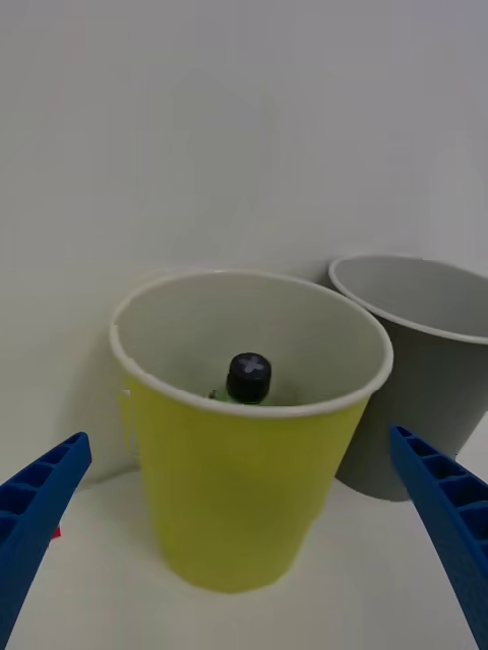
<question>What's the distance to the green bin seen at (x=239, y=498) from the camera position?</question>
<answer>roughly 27 centimeters</answer>
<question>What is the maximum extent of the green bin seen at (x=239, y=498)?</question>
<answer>roughly 25 centimeters</answer>
